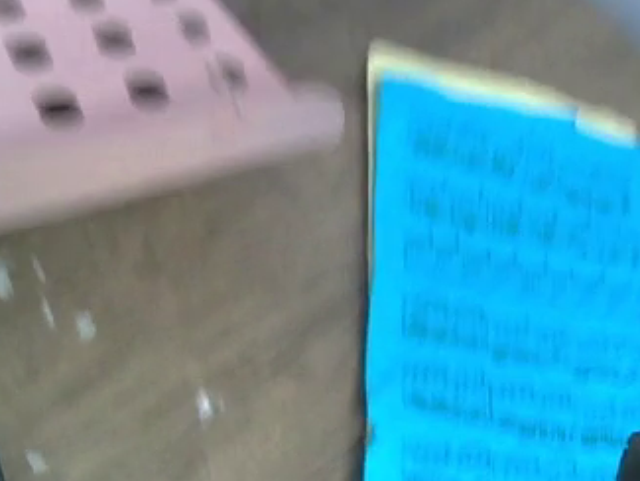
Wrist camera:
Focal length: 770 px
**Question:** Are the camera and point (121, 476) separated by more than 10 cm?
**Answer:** yes

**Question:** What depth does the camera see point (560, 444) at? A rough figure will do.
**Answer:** around 42 cm

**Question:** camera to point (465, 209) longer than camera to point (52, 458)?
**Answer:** yes

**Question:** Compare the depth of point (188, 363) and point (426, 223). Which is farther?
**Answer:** point (426, 223)

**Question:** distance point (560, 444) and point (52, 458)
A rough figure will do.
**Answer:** around 26 cm

